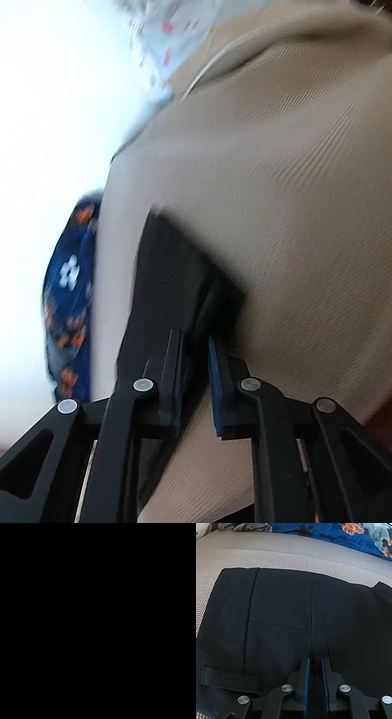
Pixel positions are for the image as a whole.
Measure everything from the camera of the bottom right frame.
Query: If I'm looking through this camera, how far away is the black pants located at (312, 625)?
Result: around 0.138 m
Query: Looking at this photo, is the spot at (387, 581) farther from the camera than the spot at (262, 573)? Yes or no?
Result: yes
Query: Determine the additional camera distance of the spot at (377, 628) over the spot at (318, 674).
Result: around 0.039 m
